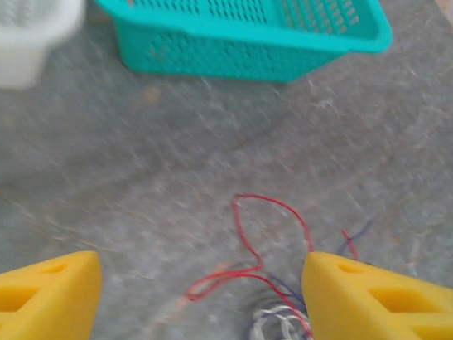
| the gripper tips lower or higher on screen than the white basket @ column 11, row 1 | lower |
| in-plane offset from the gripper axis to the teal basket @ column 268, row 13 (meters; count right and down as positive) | 0.083, -0.045 |
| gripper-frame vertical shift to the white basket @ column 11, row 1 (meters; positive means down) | -0.063 |
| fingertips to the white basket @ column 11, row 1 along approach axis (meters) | 0.254 |
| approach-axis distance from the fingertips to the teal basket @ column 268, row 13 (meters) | 0.373 |
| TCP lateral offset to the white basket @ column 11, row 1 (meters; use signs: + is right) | -0.176 |
